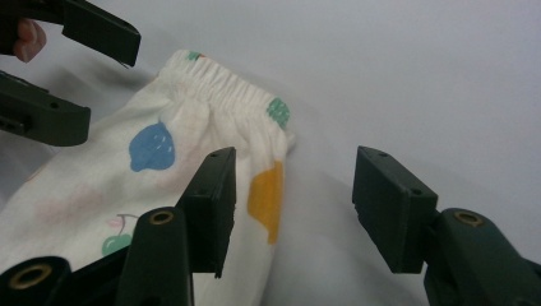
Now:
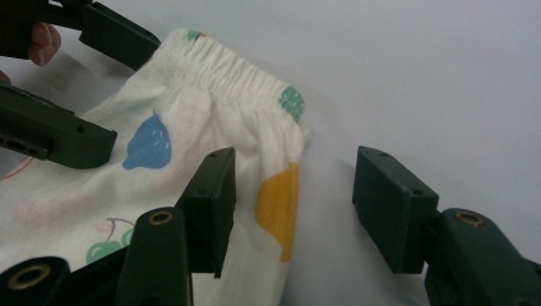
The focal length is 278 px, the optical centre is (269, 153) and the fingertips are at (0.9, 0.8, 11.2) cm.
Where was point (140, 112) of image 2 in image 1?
[146, 119]
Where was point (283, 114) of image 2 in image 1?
[270, 121]
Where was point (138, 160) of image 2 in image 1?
[145, 162]
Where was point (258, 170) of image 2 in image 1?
[249, 168]
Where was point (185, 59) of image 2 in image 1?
[187, 76]
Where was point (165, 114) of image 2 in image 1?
[170, 122]
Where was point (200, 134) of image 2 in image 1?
[201, 139]
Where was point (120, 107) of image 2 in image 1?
[128, 115]
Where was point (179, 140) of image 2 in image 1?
[182, 144]
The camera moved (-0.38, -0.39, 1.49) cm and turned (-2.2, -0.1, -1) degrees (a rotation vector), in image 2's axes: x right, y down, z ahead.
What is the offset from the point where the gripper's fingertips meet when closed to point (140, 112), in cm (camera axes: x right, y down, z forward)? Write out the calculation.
Match in image 1: (146, 119)
Lens distortion: small
Corrected for the turn = (146, 119) rotated by (2.2, 0.1, 1) degrees = (147, 106)
Parallax in x = 147 - 140 = 7 px, too small to triangulate
Depth by eye ~ 12.1 cm
Right of the camera = (x - centre x) * depth / focal length = (140 - 269) * 12.1 / 278 = -5.6 cm
Down from the camera = (y - centre y) * depth / focal length = (112 - 153) * 12.1 / 278 = -1.8 cm
From the fingertips = (right, down, depth) - fingertips = (-5.6, -1.8, 12.1) - (0.9, 0.8, 11.2) = (-6.5, -2.6, 0.9) cm
Is that point where the fingertips would close? no
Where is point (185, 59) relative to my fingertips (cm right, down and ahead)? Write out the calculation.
Match in image 1: (187, 76)
Lens distortion: small
Corrected for the turn = (187, 76) rotated by (2.2, 0.1, 1) degrees = (188, 63)
Parallax in y = 63 - 59 = 4 px, too small to triangulate
Depth by eye ~ 12.1 cm
Right of the camera = (x - centre x) * depth / focal length = (185 - 269) * 12.1 / 278 = -3.7 cm
Down from the camera = (y - centre y) * depth / focal length = (59 - 153) * 12.1 / 278 = -4.1 cm
From the fingertips = (right, down, depth) - fingertips = (-3.7, -4.1, 12.1) - (0.9, 0.8, 11.2) = (-4.6, -4.9, 0.9) cm
Is that point where the fingertips would close? no
